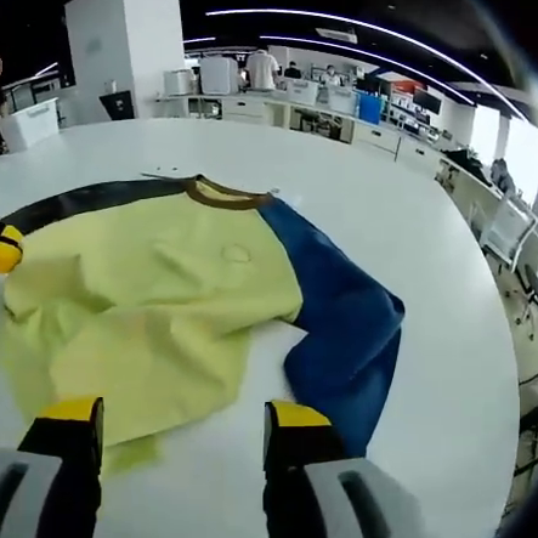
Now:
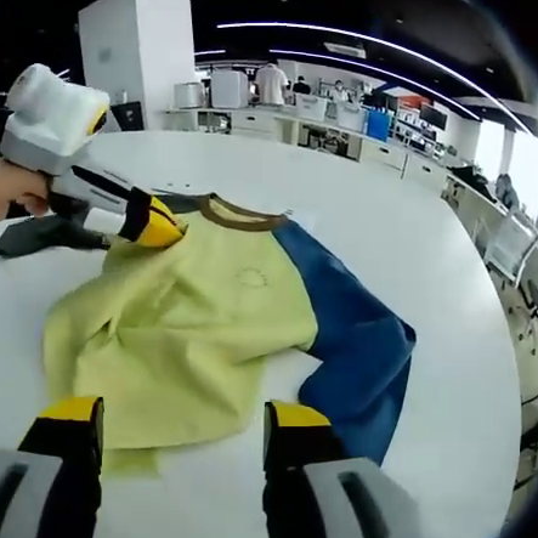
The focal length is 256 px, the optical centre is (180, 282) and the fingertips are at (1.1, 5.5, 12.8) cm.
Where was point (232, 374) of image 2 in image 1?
[217, 347]
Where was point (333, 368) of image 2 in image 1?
[319, 339]
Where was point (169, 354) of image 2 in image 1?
[153, 329]
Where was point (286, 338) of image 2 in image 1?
[270, 310]
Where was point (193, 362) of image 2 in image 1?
[178, 337]
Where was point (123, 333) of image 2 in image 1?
[109, 311]
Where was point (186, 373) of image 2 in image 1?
[171, 348]
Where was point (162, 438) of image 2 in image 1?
[153, 423]
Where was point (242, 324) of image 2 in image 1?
[226, 298]
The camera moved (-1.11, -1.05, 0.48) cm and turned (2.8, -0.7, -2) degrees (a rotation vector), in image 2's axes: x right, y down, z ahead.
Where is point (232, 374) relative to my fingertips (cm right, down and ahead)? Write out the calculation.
Match in image 1: (217, 347)
Lens distortion: too large to triangulate
Depth ≈ 17.9 cm
Right of the camera ≈ 3.9 cm
Down from the camera ≈ 6.9 cm
Offset = (right, down, depth) − fingertips = (3.9, 6.9, 17.9) − (1.1, 5.5, 12.8) = (2.8, 1.4, 5.1) cm
Between the fingers? no
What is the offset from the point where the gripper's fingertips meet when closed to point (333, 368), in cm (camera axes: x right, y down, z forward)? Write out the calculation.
Match in image 1: (319, 339)
Lens distortion: too large to triangulate
Depth ≈ 16.8 cm
Right of the camera ≈ 12.1 cm
Down from the camera ≈ 6.8 cm
Offset = (right, down, depth) − fingertips = (12.1, 6.8, 16.8) − (1.1, 5.5, 12.8) = (11.0, 1.3, 4.0) cm
Between the fingers? no
